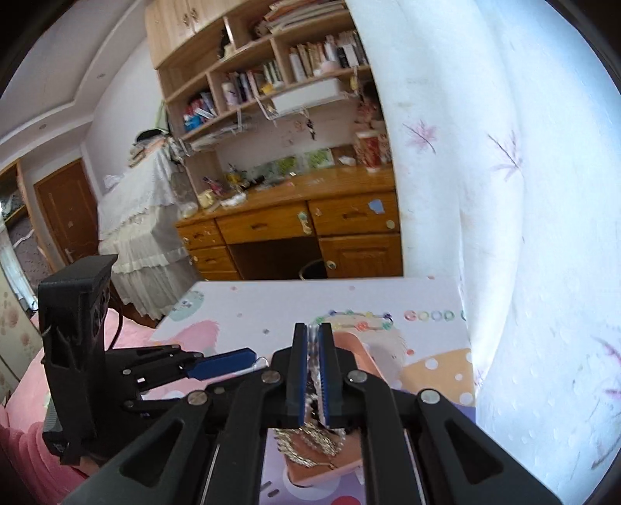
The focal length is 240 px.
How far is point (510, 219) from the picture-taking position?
178 mm

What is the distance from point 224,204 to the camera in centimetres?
108.7

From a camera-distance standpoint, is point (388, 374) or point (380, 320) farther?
point (380, 320)

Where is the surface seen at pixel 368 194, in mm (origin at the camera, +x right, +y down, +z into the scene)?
(192, -250, 761)

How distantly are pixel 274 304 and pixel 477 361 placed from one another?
377 millimetres

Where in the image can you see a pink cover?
(23, 389)

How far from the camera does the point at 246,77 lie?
3.053ft

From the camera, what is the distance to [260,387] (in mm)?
73

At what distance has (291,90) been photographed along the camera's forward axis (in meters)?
0.816

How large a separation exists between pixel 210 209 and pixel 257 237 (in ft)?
1.088

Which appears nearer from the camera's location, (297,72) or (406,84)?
(406,84)

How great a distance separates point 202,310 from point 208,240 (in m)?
0.744

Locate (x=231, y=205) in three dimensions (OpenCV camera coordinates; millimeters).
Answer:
(-377, -294, 1046)

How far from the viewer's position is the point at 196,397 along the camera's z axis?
6.5 cm

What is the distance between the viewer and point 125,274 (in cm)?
155.4

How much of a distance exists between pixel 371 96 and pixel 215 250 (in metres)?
1.112

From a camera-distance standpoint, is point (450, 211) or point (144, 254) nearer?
point (450, 211)

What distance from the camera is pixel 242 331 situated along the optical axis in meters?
0.428
